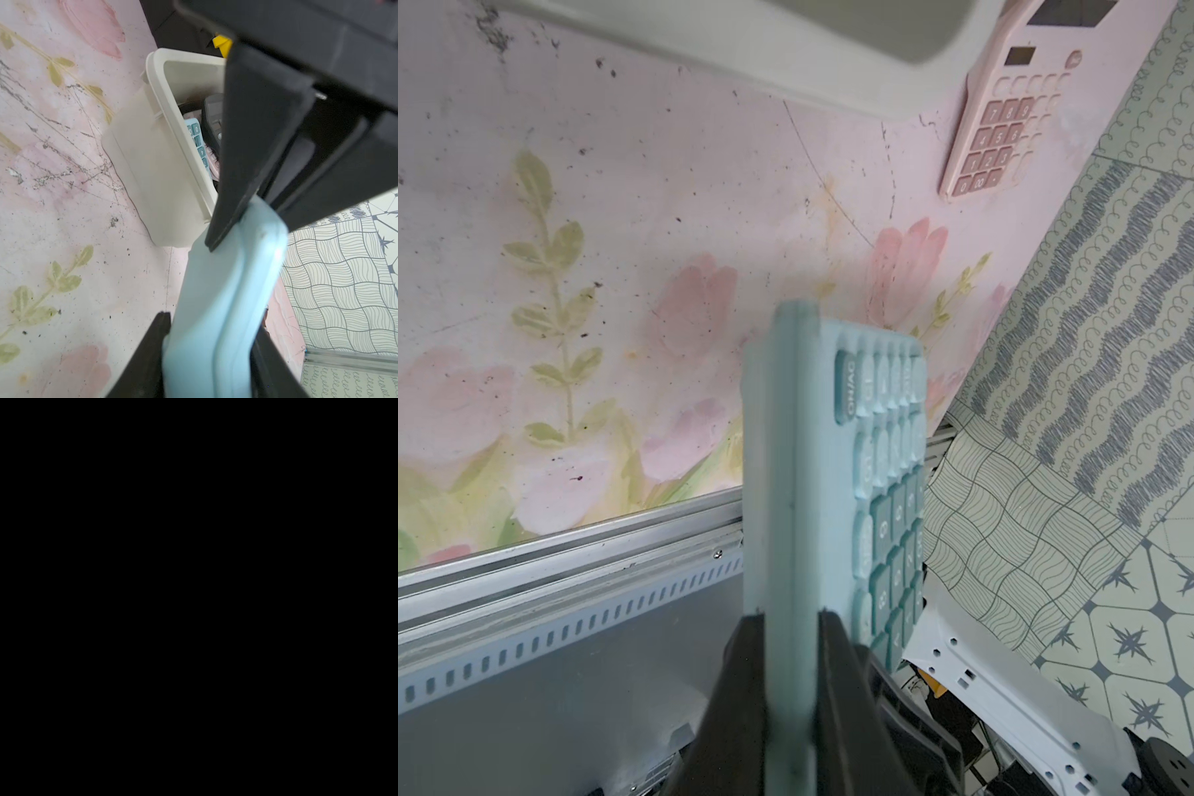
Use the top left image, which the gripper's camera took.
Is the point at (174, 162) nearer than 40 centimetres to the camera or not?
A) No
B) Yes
B
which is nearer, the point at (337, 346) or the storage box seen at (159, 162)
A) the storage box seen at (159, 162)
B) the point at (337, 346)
A
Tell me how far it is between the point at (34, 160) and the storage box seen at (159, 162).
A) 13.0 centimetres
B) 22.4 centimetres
A
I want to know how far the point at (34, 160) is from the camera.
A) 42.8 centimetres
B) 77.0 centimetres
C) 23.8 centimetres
C
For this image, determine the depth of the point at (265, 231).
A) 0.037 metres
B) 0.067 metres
B
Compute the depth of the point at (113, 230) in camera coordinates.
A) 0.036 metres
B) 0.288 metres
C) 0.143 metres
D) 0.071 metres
B
